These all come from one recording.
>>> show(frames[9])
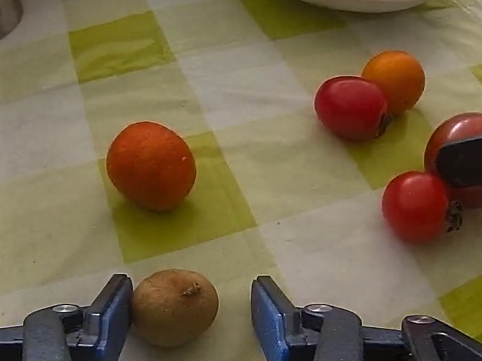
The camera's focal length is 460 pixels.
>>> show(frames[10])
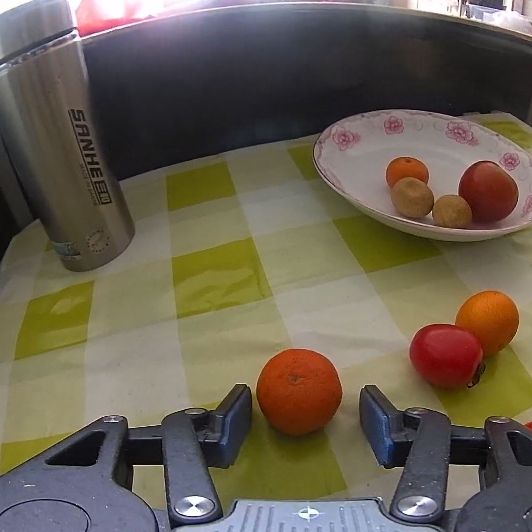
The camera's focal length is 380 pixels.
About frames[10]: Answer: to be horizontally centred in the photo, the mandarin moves left.
